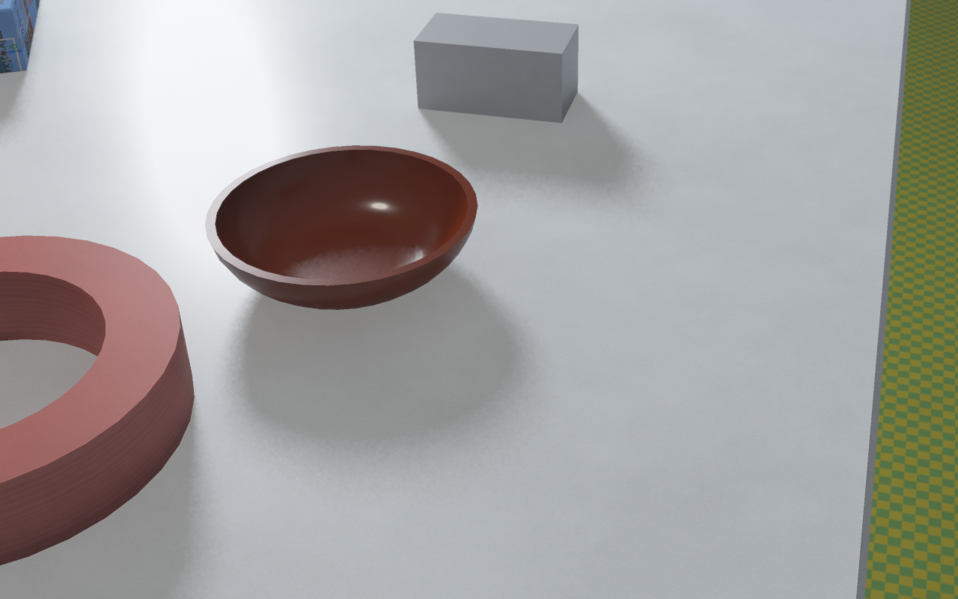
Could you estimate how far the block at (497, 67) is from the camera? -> 18.8 inches
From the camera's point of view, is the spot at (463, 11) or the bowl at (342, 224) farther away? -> The spot at (463, 11)
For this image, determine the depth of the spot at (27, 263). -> 14.6 inches
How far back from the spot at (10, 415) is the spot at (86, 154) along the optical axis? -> 4.9 inches
